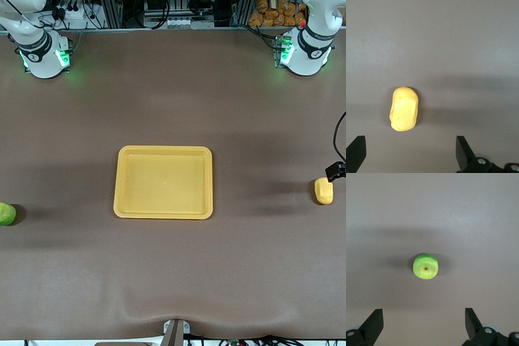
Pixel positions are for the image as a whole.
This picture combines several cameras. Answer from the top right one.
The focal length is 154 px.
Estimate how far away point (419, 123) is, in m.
0.346
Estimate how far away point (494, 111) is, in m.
0.340
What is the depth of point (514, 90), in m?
0.334
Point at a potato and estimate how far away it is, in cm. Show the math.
Pixel: (404, 109)
Edges: (400, 131), (408, 87)
Apparent span = √((408 - 400)² + (131 - 87)²) = 45 px
Actual span ≈ 8.4 cm
Distance = focal length × actual span / apparent span = 154 × 8.4 / 45 = 28.7 cm
